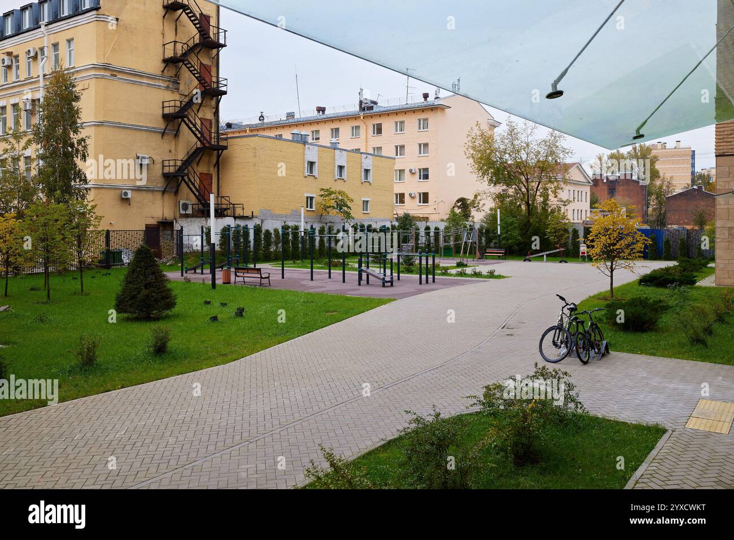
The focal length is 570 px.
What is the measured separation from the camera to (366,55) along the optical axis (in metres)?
4.90

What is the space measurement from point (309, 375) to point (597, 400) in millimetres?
4635

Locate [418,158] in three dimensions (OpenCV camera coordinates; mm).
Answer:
(5268, -11400, 58188)

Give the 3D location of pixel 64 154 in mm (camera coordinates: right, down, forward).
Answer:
(-14897, -5692, 28062)

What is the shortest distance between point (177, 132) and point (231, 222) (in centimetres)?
715

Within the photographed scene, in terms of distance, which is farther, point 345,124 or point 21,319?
point 345,124

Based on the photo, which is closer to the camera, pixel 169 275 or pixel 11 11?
pixel 169 275

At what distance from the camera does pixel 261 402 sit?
8328mm

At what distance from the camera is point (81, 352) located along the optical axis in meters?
9.84

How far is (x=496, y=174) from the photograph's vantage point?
48406 mm

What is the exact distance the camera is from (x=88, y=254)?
67.7ft

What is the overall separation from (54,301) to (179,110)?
76.3 feet

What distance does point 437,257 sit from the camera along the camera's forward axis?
1805 inches

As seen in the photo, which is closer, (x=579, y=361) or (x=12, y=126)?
(x=579, y=361)

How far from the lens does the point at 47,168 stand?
27672 mm

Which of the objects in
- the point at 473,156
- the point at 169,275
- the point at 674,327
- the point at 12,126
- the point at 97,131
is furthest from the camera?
the point at 473,156

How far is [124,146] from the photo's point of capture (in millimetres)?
36031

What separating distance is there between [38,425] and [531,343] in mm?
9341

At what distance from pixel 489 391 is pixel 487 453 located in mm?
691

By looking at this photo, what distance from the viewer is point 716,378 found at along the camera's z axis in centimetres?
938

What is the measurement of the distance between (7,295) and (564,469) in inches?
779

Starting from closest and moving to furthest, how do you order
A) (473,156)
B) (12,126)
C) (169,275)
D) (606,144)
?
(606,144)
(169,275)
(12,126)
(473,156)

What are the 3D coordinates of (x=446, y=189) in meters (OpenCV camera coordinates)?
(8.12, -8.21, 58.41)
